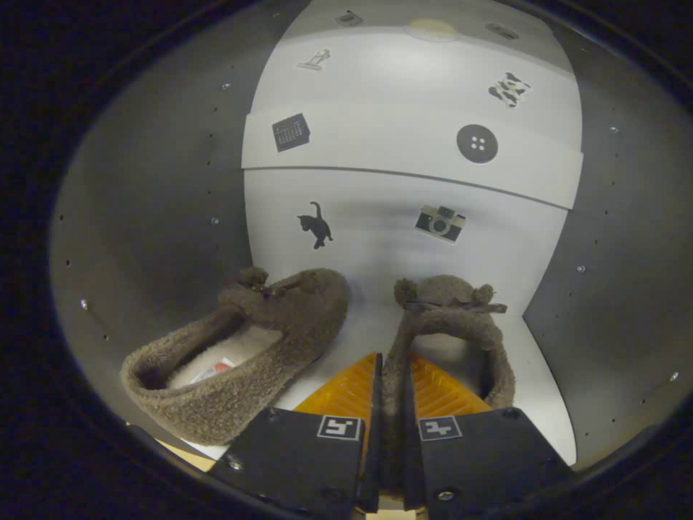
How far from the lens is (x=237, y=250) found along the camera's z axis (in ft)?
0.80

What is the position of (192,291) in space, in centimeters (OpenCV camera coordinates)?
(-14.3, 3.0, 18.1)

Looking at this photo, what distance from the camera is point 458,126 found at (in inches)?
6.07

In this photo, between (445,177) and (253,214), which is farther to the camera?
(253,214)

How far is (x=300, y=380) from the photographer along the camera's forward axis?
169 mm

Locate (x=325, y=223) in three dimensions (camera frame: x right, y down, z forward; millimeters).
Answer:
(-21, -40, 227)

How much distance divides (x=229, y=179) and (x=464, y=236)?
237mm

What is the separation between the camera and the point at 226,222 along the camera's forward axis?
0.713 feet

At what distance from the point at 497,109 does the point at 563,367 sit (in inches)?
10.98

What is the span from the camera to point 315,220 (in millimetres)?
228

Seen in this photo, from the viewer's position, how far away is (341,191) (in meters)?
0.21

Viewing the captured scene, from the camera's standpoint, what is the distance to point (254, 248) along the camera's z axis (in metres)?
0.27

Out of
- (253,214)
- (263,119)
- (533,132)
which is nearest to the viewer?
(533,132)

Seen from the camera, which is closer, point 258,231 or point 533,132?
point 533,132

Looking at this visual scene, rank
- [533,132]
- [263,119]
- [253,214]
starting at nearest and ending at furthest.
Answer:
[533,132], [263,119], [253,214]

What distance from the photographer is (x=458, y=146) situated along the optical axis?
0.16 metres

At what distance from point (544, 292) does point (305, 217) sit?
0.27 metres

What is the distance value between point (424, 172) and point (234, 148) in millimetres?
187

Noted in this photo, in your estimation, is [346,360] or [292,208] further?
[292,208]

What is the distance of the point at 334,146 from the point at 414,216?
10.3cm

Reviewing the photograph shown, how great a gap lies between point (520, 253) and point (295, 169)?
0.785 ft

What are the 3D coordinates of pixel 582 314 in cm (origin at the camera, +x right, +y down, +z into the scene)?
(19.3, 5.2, 11.8)

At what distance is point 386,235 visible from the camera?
0.22 meters
